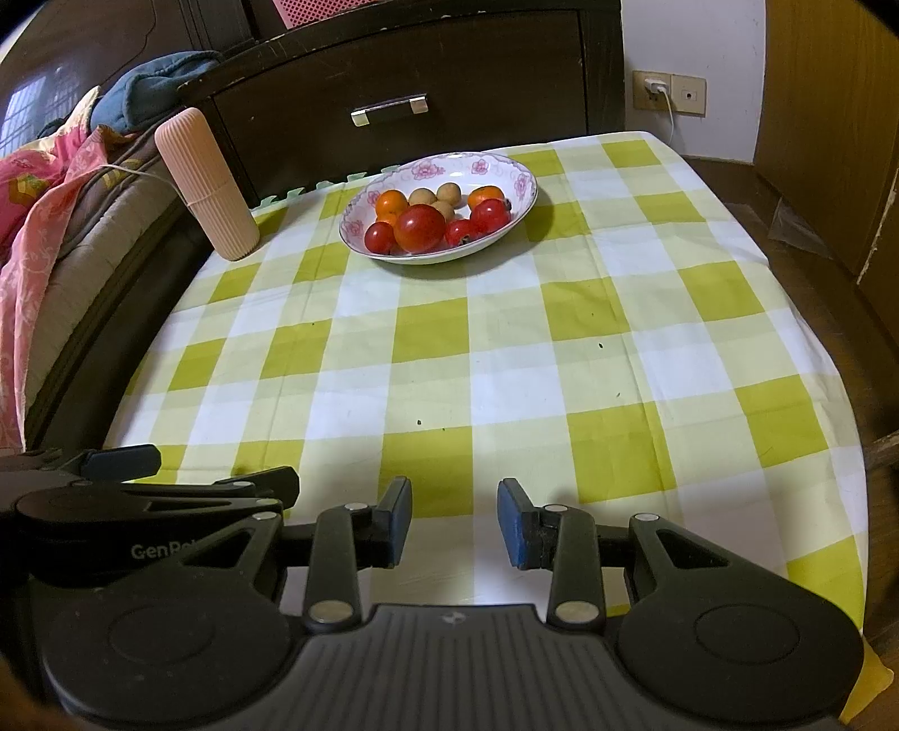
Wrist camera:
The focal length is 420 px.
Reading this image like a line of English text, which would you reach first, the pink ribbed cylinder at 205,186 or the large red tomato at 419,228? The pink ribbed cylinder
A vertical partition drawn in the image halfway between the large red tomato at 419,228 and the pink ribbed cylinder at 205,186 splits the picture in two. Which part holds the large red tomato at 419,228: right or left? Right
